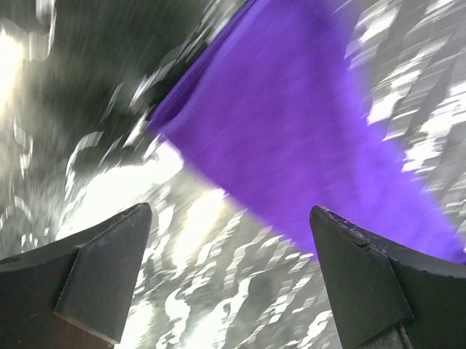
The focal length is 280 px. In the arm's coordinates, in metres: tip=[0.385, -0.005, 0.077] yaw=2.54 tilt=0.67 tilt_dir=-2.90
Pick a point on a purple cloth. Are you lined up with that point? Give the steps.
Purple cloth: pixel (264, 114)
Where the gripper would land if lowered straight down: (189, 174)
Offset right in the image ≈ 0.057 m
Offset up in the image ≈ 0.039 m
Image right, in the arm's axes = (cos(yaw), sin(yaw)) = (cos(2.54), sin(2.54)) = (-0.824, 0.566)
Image up, in the arm's axes = (-sin(yaw), cos(yaw)) = (-0.566, -0.824)
Move = offset right × image right + offset up × image up = 0.057 × (-0.824, 0.566) + 0.039 × (-0.566, -0.824) = (-0.069, 0.000) m
Goal = tip + move = (0.385, -0.005) + (-0.069, 0.000) = (0.316, -0.005) m
Distance to move = √((-0.069)² + 0.000²) = 0.069 m
Lined up (within 0.02 m)? 0.069 ≥ 0.02, so no
